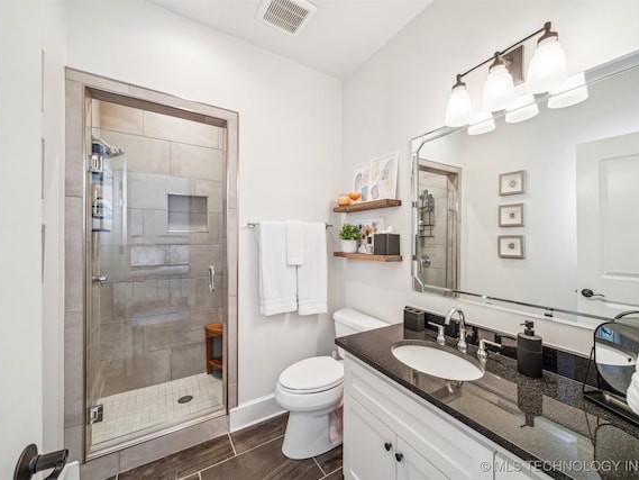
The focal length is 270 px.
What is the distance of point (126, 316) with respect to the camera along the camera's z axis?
7.43ft

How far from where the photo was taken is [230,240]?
5.94 ft

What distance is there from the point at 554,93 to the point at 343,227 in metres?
1.33

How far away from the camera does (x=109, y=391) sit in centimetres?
211

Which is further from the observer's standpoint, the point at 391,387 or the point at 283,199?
the point at 283,199

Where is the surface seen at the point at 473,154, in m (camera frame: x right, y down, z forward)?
(0.77, -0.43, 1.31)

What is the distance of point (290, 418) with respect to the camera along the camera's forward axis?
1623 mm

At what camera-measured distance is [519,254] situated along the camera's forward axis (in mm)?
1139

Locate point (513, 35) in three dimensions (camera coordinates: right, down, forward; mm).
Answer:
(862, -904, 1161)

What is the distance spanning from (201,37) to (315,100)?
33.8 inches

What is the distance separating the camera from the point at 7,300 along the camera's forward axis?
0.43 metres

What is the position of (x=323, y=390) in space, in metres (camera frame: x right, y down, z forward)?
(0.03, 0.87, 1.54)

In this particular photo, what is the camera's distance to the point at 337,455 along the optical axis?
1573 millimetres

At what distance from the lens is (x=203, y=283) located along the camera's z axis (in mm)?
2513

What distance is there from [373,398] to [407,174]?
1.27 m

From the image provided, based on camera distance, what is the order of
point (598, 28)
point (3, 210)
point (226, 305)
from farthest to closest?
point (226, 305)
point (598, 28)
point (3, 210)

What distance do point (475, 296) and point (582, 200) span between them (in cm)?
58

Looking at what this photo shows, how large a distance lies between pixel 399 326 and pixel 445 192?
0.81 m

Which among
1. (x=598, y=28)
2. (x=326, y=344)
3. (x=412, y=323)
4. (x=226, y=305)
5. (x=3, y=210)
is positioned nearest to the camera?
(x=3, y=210)

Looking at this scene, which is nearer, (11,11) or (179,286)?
(11,11)

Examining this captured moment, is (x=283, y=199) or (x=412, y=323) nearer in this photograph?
(x=412, y=323)

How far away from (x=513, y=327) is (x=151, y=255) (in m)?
2.62

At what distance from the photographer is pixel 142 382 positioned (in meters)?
2.28
